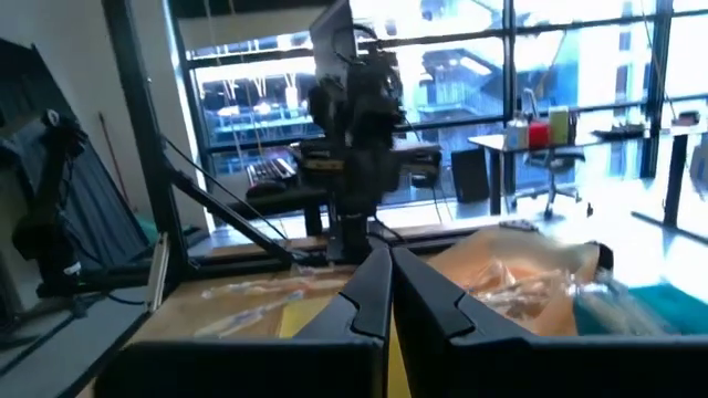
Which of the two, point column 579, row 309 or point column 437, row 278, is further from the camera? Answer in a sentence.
I think point column 579, row 309.
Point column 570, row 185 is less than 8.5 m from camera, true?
yep
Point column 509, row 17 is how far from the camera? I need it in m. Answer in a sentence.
Its depth is about 3.49 m.
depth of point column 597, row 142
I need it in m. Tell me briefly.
Roughly 2.23 m from the viewpoint.
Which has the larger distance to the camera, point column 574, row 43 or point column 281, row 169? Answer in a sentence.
Point column 574, row 43 is further away.
